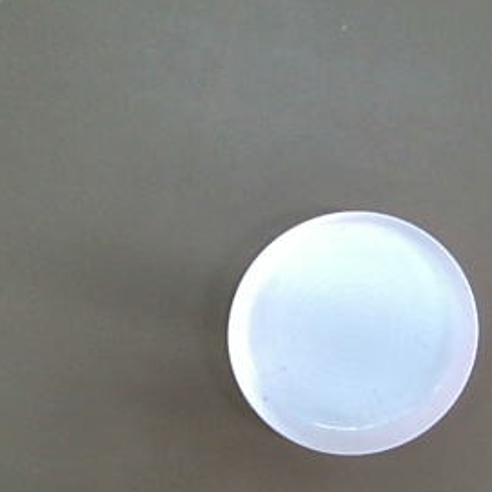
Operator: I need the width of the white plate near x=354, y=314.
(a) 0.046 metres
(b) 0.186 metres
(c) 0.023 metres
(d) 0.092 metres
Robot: (b)
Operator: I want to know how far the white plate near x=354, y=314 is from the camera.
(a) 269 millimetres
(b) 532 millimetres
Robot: (b)
